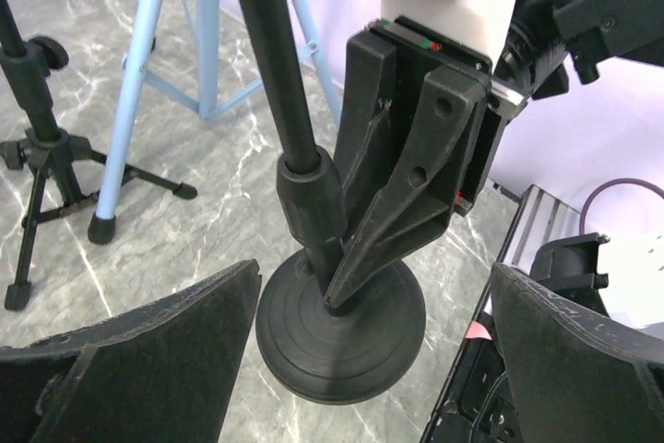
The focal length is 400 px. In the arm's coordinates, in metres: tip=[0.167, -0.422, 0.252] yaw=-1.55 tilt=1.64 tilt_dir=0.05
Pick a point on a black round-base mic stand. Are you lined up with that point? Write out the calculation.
Black round-base mic stand: pixel (340, 348)
Spot straight below the gripper: (311, 380)
Error right in the image ≈ 0.012 m
Error up in the image ≈ 0.018 m
Image right, in the arm's axes = (cos(yaw), sin(yaw)) = (cos(-1.55), sin(-1.55)) = (0.021, -1.000)
Image up, in the arm's axes = (-sin(yaw), cos(yaw)) = (1.000, 0.021)
Move = error right × image right + error up × image up = 0.012 × (0.021, -1.000) + 0.018 × (1.000, 0.021) = (0.018, -0.012) m
Target = tip + move = (0.167, -0.422) + (0.018, -0.012) = (0.185, -0.434) m
Length of the move = √(0.018² + (-0.012)²) = 0.022 m
Lined up (within 0.02 m)? 0.022 ≥ 0.02, so no
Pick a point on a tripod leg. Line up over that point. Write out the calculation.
Tripod leg: pixel (20, 300)
Spot straight below the gripper: (311, 380)
Error right in the image ≈ -0.210 m
Error up in the image ≈ 0.067 m
Image right, in the arm's axes = (cos(yaw), sin(yaw)) = (cos(-1.55), sin(-1.55)) = (0.021, -1.000)
Image up, in the arm's axes = (-sin(yaw), cos(yaw)) = (1.000, 0.021)
Move = error right × image right + error up × image up = -0.210 × (0.021, -1.000) + 0.067 × (1.000, 0.021) = (0.063, 0.211) m
Target = tip + move = (0.167, -0.422) + (0.063, 0.211) = (0.230, -0.211) m
Length of the move = √(0.063² + 0.211²) = 0.220 m
Lined up before the move (within 0.02 m)? 0.220 ≥ 0.02, so no
